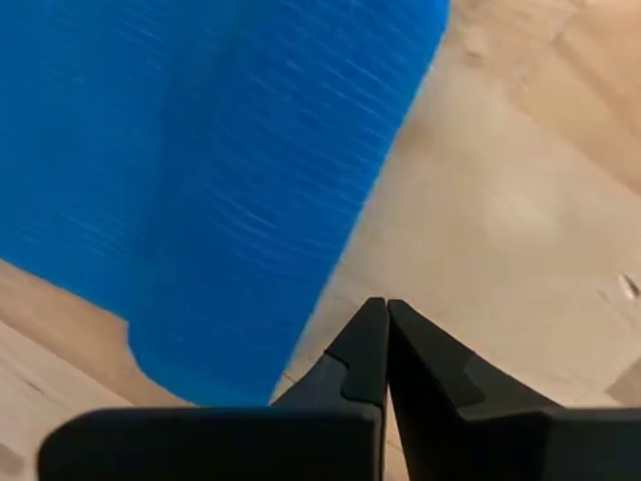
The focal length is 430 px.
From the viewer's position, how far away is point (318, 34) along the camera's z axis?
96 mm

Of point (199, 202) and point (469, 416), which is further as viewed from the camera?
point (199, 202)

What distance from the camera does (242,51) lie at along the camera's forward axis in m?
0.101

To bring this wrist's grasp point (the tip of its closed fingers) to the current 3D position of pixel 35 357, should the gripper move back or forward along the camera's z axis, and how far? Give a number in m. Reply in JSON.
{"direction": "forward", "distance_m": 0.031}

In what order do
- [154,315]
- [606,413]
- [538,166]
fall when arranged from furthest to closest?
[154,315], [538,166], [606,413]

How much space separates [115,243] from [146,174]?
2.2 cm

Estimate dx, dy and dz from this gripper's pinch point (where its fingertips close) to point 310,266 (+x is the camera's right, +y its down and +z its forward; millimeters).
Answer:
(-20, -12, 5)

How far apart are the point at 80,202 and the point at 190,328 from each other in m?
0.045

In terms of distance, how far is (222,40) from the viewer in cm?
10.2

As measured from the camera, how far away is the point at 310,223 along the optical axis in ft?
0.360

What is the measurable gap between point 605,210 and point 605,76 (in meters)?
0.030

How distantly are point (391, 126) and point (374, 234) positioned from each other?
0.027 m

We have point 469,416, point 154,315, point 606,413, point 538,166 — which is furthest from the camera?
point 154,315

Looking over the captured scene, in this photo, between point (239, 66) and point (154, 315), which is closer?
point (239, 66)

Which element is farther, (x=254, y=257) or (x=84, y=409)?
(x=84, y=409)

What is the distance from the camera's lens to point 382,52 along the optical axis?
0.096 m

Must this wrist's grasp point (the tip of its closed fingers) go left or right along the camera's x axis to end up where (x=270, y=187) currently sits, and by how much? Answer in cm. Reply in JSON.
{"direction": "left", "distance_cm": 3.0}

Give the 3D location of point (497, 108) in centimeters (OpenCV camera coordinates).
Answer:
(4.1, -3.0, 9.7)

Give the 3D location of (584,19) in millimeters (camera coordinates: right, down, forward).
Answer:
(57, -48, 89)

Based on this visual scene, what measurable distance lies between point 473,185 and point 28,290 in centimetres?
13.0

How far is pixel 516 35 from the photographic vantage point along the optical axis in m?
0.093

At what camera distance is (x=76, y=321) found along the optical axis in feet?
0.436

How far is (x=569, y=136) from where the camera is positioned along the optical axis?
96 mm

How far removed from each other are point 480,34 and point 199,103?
0.068 meters

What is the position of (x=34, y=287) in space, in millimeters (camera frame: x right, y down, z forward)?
(-84, 14, 132)

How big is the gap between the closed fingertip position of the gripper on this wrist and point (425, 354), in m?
0.035

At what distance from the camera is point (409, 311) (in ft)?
0.316
